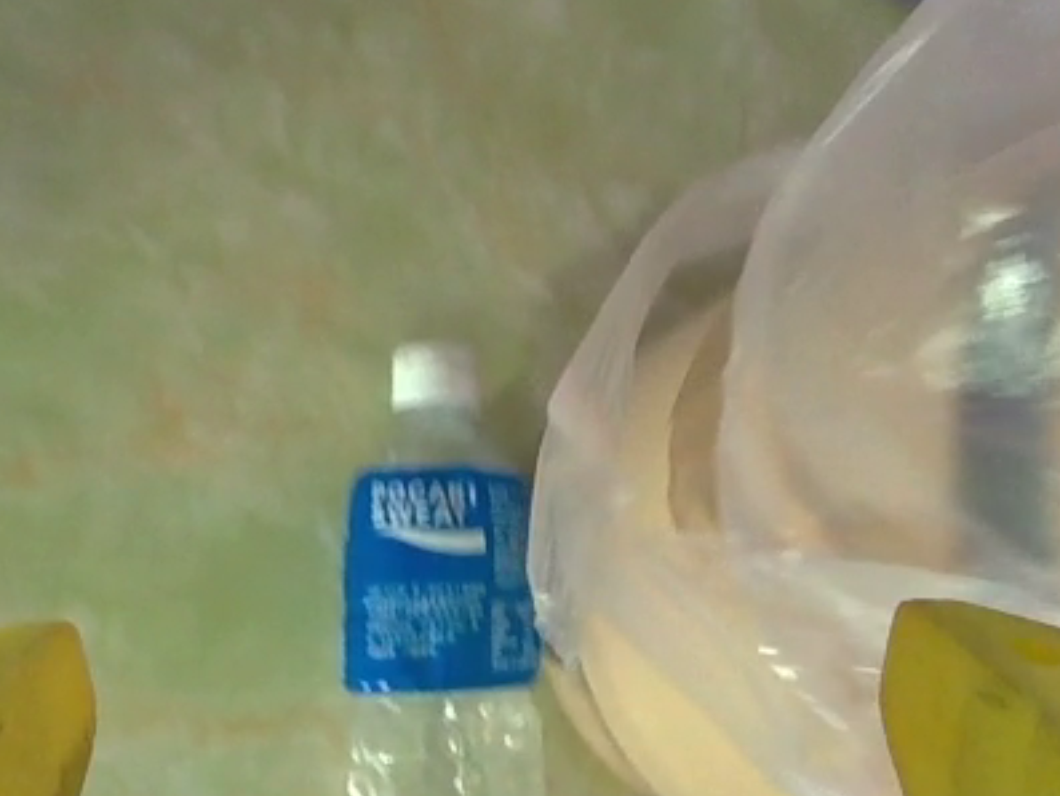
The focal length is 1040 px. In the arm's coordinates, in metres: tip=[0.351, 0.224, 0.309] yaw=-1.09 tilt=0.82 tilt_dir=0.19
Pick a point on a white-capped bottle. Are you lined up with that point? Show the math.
White-capped bottle: at (444, 775)
Going straight down, the gripper lands at: (244, 642)
Error right in the image ≈ 0.072 m
Error up in the image ≈ -0.046 m
Image right, in the arm's axes = (cos(yaw), sin(yaw)) = (cos(-1.09), sin(-1.09)) = (0.462, -0.887)
Image up, in the arm's axes = (-sin(yaw), cos(yaw)) = (0.887, 0.462)
Move = error right * image right + error up * image up = 0.072 * (0.462, -0.887) + (-0.046) * (0.887, 0.462) = (-0.008, -0.085) m
New position = tip + move = (0.351, 0.224) + (-0.008, -0.085) = (0.343, 0.139) m
Distance to move = sqrt((-0.008)^2 + (-0.085)^2) = 0.085 m
Lined up (within 0.02 m)? 0.085 >= 0.02, so no
